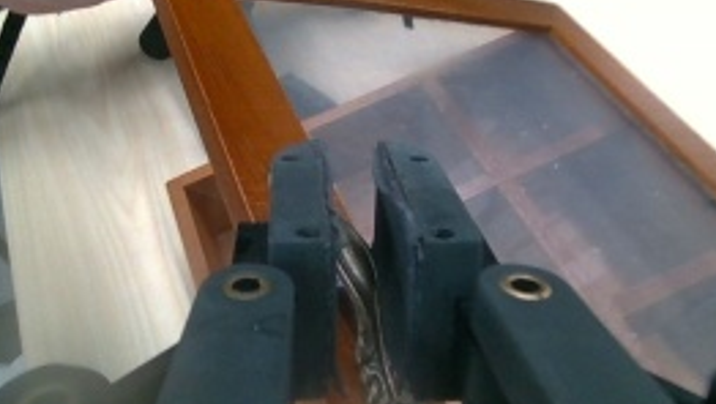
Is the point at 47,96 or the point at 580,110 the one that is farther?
the point at 47,96

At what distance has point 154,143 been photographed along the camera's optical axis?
13.45 inches

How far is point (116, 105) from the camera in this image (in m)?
0.36

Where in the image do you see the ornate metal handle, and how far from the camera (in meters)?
(378, 367), 0.098 meters

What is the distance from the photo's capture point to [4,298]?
3.473ft

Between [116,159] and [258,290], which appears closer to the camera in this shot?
[258,290]

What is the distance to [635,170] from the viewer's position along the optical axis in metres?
0.25

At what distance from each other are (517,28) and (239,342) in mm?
278

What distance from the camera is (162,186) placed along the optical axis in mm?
325

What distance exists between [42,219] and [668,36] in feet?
1.20

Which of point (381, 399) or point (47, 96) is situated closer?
point (381, 399)

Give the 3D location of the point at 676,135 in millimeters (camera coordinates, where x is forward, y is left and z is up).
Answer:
(267, -135, 29)

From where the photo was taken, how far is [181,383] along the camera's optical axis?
56 mm

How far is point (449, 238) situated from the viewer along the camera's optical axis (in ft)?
0.26

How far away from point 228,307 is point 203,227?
0.673 ft

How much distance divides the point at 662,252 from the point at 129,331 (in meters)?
0.23

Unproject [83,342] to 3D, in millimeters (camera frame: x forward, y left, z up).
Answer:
(282, 134, -69)

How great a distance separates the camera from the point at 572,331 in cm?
6.6
